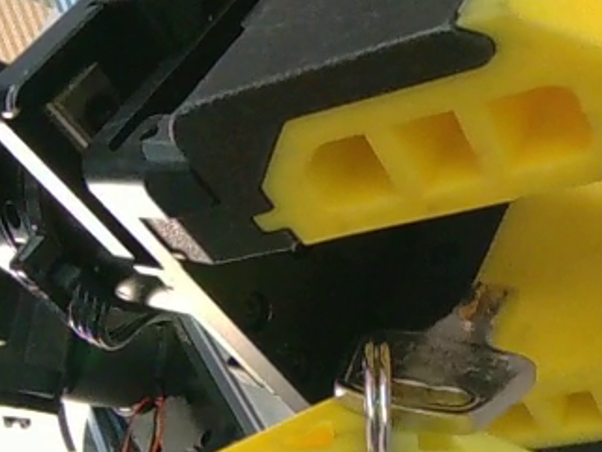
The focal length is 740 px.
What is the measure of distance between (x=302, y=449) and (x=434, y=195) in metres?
0.031

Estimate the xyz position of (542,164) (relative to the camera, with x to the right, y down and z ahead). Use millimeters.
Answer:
(26, -7, 78)

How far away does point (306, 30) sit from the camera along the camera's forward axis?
0.081 m

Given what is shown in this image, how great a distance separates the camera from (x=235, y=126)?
0.267ft

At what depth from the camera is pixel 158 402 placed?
1.606ft

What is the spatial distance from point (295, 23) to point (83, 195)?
0.151ft

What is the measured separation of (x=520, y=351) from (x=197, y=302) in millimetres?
52

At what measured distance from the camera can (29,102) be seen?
10.2cm

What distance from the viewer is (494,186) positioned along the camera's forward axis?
8.1 centimetres

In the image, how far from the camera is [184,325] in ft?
1.647

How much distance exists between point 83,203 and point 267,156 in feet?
0.132

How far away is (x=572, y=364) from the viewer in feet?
0.365

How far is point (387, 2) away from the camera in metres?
0.076

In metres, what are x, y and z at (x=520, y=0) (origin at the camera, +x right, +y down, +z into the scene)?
(0.021, -0.021, 0.067)

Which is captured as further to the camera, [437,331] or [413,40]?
[437,331]

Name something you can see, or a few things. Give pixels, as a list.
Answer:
- key [434,374]

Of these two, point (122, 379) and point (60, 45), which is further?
point (122, 379)

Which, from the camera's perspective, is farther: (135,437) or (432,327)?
(135,437)
